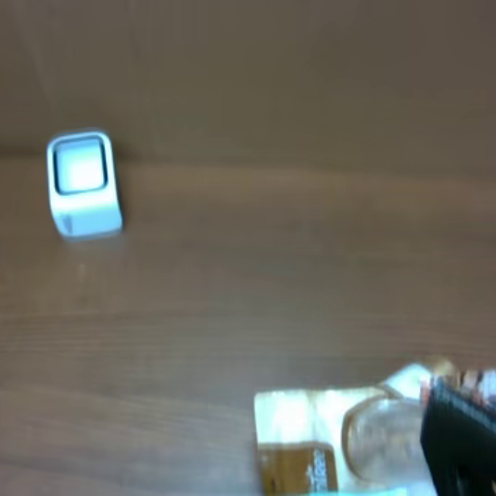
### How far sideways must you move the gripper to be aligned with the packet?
My estimate is 117 mm to the right.

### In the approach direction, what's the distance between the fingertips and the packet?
Looks like 219 mm.

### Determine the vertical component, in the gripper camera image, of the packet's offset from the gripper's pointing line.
Offset is 245 mm down.

